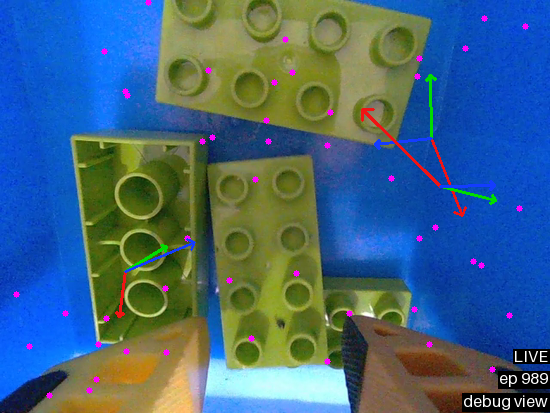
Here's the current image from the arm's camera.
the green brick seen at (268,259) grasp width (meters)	0.033
